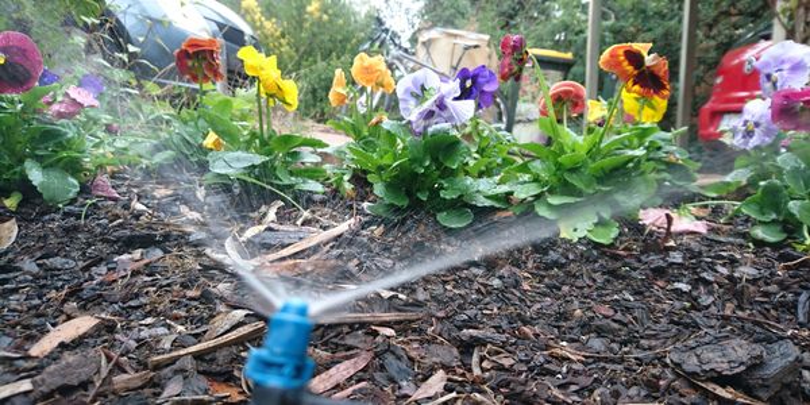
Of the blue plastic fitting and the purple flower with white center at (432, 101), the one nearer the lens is the blue plastic fitting.
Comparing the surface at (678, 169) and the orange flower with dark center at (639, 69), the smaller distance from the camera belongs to the orange flower with dark center at (639, 69).
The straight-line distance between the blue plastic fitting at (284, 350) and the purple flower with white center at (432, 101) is 0.347m.
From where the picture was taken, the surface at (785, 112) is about 0.560m away.
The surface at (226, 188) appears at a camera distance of 0.594m.
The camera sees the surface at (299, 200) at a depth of 0.591m.
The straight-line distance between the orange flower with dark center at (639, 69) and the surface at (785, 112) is 0.125m.
